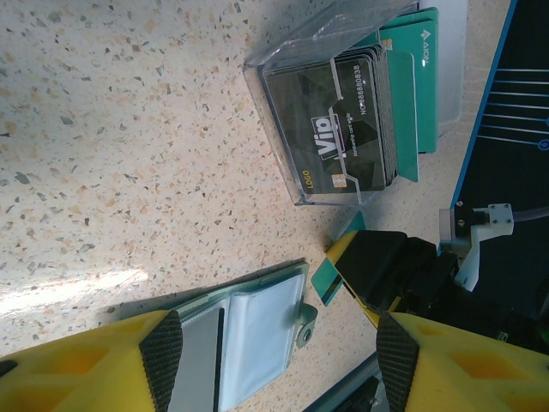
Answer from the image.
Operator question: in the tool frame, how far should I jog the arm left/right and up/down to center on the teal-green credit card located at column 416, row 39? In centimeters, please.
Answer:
right 8 / up 7
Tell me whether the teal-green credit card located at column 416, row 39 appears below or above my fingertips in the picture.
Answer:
above
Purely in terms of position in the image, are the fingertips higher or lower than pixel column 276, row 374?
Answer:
higher
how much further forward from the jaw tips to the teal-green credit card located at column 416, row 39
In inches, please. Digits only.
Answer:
6
